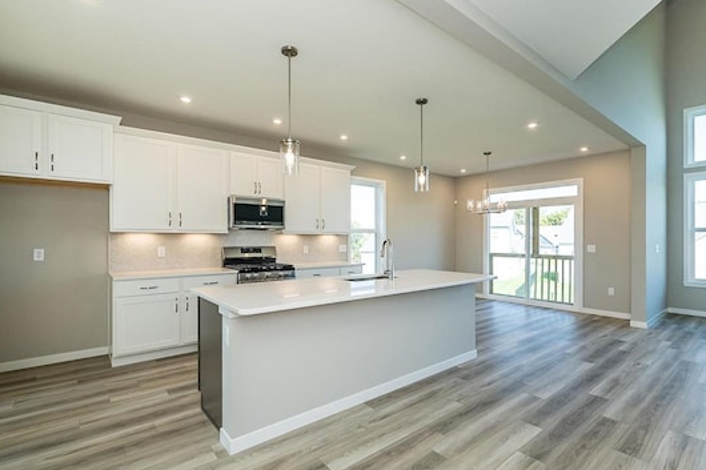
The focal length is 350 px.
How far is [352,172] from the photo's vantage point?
6.27m

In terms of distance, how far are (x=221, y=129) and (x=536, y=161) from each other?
5504 mm

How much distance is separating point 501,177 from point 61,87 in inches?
274

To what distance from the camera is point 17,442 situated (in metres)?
2.40

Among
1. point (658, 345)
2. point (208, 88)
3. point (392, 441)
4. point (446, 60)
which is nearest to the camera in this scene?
point (392, 441)

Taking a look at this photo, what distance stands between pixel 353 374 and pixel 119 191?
310cm

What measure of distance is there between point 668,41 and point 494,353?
6.27 metres

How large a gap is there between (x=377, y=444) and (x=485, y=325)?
343cm

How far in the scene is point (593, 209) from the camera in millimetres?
5960

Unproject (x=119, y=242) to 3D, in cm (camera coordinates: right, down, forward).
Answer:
(-263, 9, 414)

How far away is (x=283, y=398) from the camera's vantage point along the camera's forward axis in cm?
246

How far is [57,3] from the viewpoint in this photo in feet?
7.24

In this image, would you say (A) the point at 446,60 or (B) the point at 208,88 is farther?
(B) the point at 208,88

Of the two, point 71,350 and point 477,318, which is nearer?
point 71,350

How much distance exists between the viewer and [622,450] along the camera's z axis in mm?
2186

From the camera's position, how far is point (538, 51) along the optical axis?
8.83 feet

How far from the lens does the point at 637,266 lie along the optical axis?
504 centimetres

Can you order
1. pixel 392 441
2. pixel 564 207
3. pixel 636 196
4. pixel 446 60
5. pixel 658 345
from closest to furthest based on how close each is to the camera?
pixel 392 441
pixel 446 60
pixel 658 345
pixel 636 196
pixel 564 207

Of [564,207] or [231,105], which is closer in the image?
[231,105]

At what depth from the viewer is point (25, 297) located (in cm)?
371

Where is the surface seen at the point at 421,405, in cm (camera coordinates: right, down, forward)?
(55, 134, 280)

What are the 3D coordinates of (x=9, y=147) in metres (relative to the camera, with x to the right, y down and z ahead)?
(-2.99, -0.77, 3.22)

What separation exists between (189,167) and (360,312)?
2.83 metres
